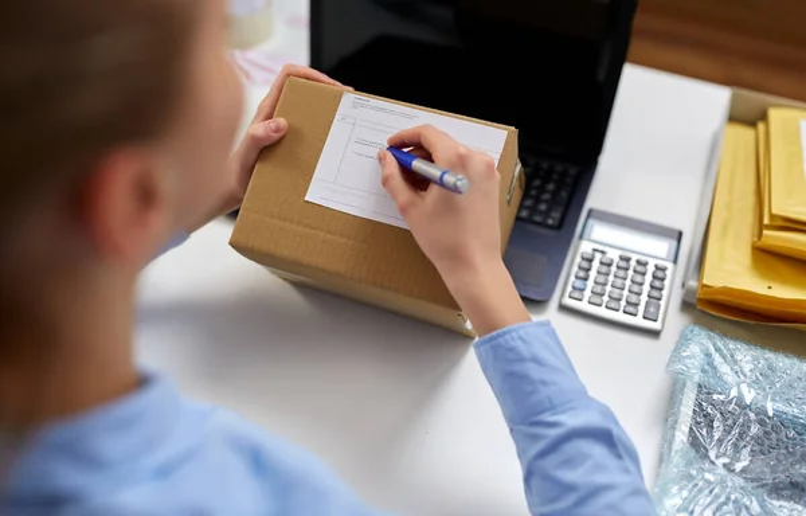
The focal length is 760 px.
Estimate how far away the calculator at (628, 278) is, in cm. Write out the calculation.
Edges: (634, 217), (608, 321)
Real size ≈ 10.6 cm
Size in the image = √((634 - 608)² + (321 - 217)²) = 107 px
Distance from the camera = focal length · real size / size in the image = 760 · 10.6 / 107 = 75.3 cm
